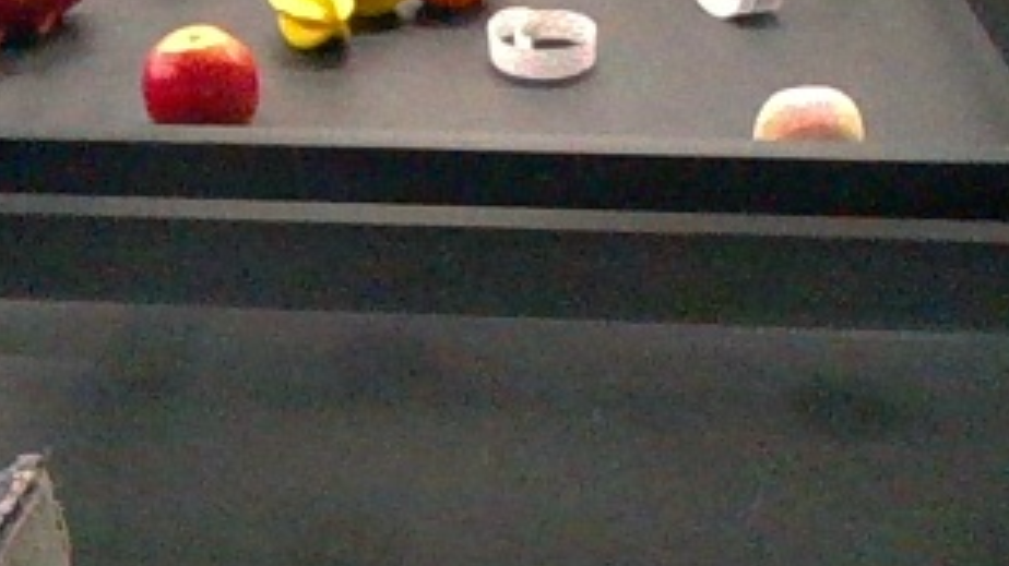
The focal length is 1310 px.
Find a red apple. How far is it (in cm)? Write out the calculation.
Location: (204, 67)
Opposite edges: (142, 75), (257, 75)
Size in pixels = 257 − 142 = 115 px
True size ≈ 9.2 cm
Depth = focal length × true size / size in pixels = 1310 × 9.2 / 115 = 104.8 cm
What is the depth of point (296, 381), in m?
0.792
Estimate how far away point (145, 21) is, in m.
1.290
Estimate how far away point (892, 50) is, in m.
1.166
